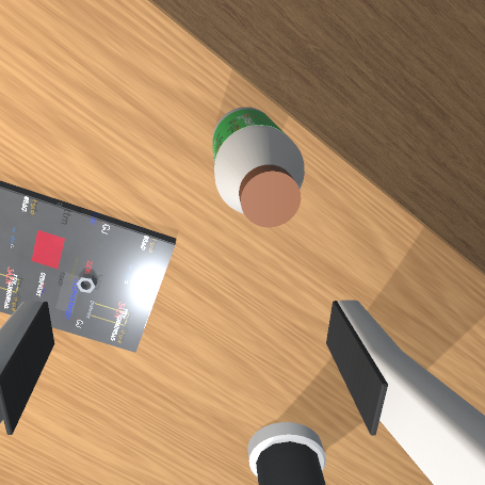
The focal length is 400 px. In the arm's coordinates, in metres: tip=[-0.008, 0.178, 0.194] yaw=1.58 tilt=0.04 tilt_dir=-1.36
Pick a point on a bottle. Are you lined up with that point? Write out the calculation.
Bottle: at (257, 163)
Going straight down, the gripper lands at: (201, 133)
Offset right in the image ≈ 0.031 m
Offset up in the image ≈ 0.009 m (as if seen from straight overhead; perspective puts the point's pixel below the landing spot)
Image right, in the arm's axes = (cos(yaw), sin(yaw)) = (cos(1.58), sin(1.58)) = (-0.009, 1.000)
Image up, in the arm's axes = (-sin(yaw), cos(yaw)) = (-1.000, -0.009)
Move = offset right * image right + offset up * image up = 0.031 * (-0.009, 1.000) + 0.009 * (-1.000, -0.009) = (-0.009, 0.031) m
Target = tip + move = (-0.008, 0.178) + (-0.009, 0.031) = (-0.017, 0.209) m
Length of the move = sqrt((-0.009)^2 + 0.031^2) = 0.032 m
Lined up (within 0.02 m)? 0.032 >= 0.02, so no
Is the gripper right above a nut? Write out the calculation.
Nut: at (85, 287)
Going straight down, the gripper lands at: (201, 133)
Offset right in the image ≈ -0.112 m
Offset up in the image ≈ -0.144 m
Image right, in the arm's axes = (cos(yaw), sin(yaw)) = (cos(1.58), sin(1.58)) = (-0.009, 1.000)
Image up, in the arm's axes = (-sin(yaw), cos(yaw)) = (-1.000, -0.009)
Move = offset right * image right + offset up * image up = -0.112 * (-0.009, 1.000) + (-0.144) * (-1.000, -0.009) = (0.145, -0.111) m
Target = tip + move = (-0.008, 0.178) + (0.145, -0.111) = (0.137, 0.067) m
Length of the move = sqrt(0.145^2 + (-0.111)^2) = 0.183 m
Lined up (within 0.02 m)? 0.183 >= 0.02, so no
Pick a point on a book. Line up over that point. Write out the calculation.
Book: at (51, 259)
Going straight down, the gripper lands at: (201, 133)
Offset right in the image ≈ -0.144 m
Offset up in the image ≈ -0.117 m
Image right, in the arm's axes = (cos(yaw), sin(yaw)) = (cos(1.58), sin(1.58)) = (-0.009, 1.000)
Image up, in the arm's axes = (-sin(yaw), cos(yaw)) = (-1.000, -0.009)
Move = offset right * image right + offset up * image up = -0.144 * (-0.009, 1.000) + (-0.117) * (-1.000, -0.009) = (0.118, -0.143) m
Target = tip + move = (-0.008, 0.178) + (0.118, -0.143) = (0.110, 0.035) m
Length of the move = sqrt(0.118^2 + (-0.143)^2) = 0.185 m
Lined up before moving (within 0.02 m)? 0.185 >= 0.02, so no
